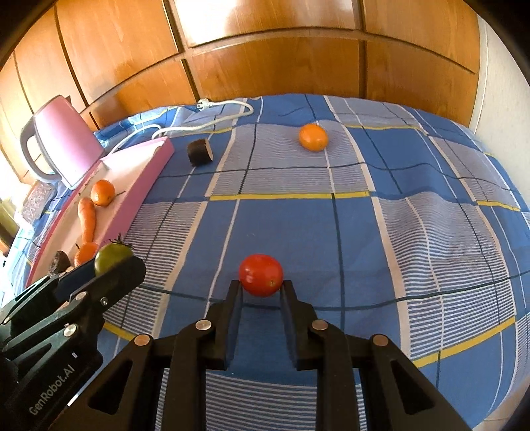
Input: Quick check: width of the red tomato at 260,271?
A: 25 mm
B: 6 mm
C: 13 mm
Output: A
